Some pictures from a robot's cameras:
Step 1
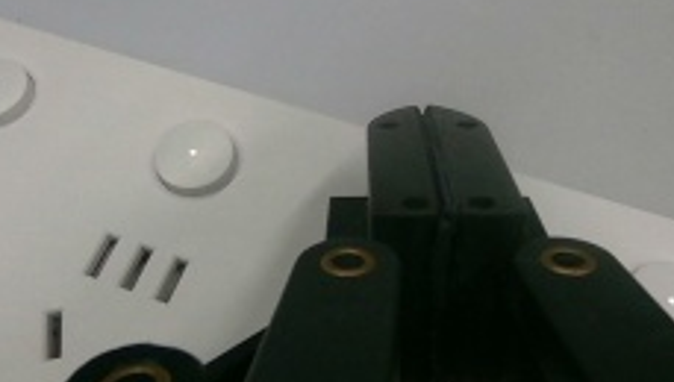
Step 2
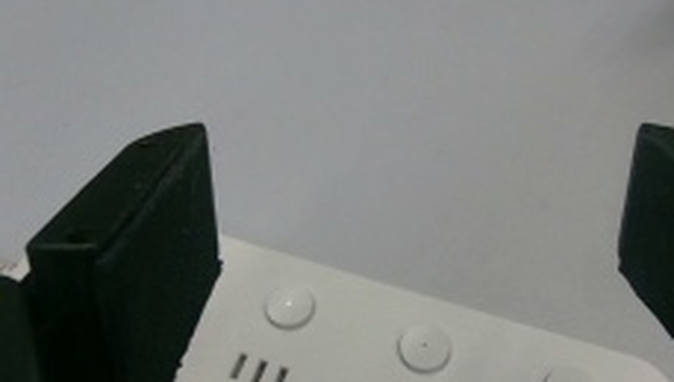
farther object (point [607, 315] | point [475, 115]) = point [475, 115]
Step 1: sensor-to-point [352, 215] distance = 3.7 in
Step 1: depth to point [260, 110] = 4.8 in
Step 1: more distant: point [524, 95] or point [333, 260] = point [524, 95]
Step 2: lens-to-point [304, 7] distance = 13.0 in
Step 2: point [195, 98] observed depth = 11.7 in
